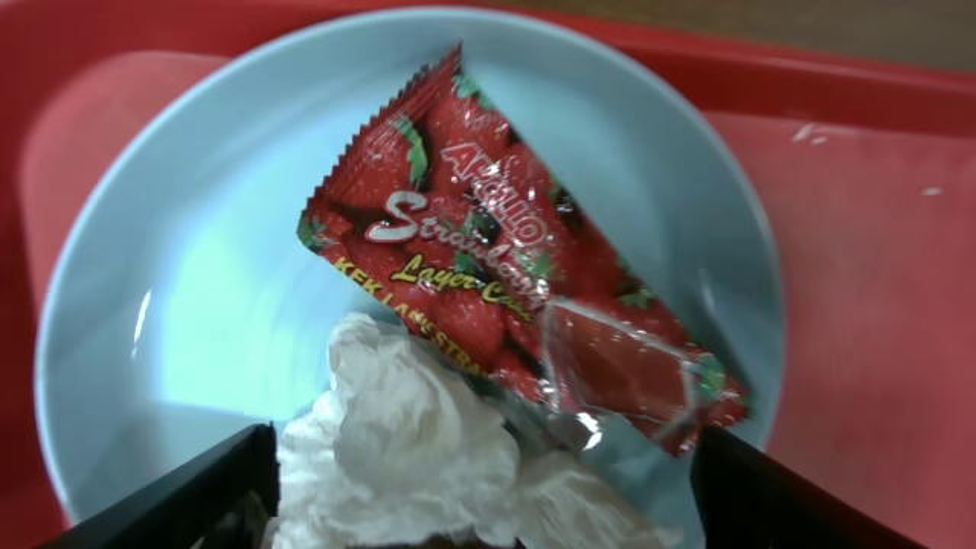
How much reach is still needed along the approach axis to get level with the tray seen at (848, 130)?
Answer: Around 85 mm
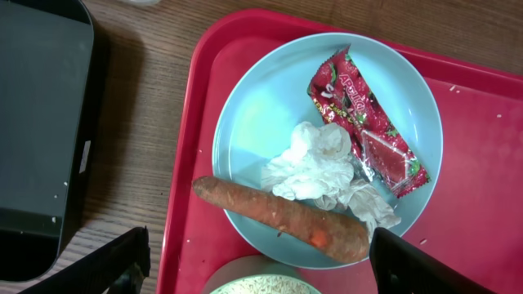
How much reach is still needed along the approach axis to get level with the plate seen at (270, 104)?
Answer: Around 132 mm
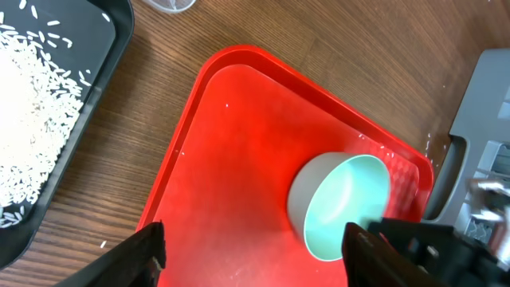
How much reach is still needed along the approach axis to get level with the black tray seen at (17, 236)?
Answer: Around 53 mm
